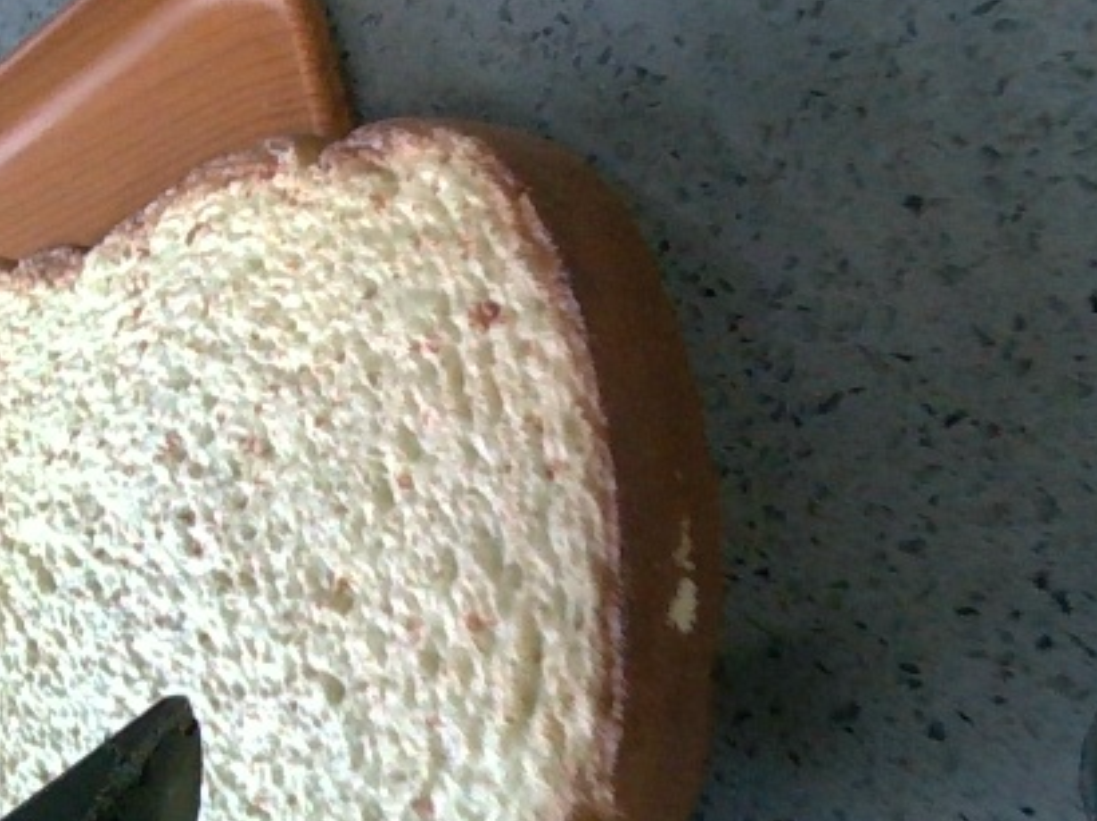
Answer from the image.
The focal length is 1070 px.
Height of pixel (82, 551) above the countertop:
2 cm
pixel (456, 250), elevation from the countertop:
3 cm
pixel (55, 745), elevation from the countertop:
2 cm
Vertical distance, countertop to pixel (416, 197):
3 cm
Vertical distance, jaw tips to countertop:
4 cm
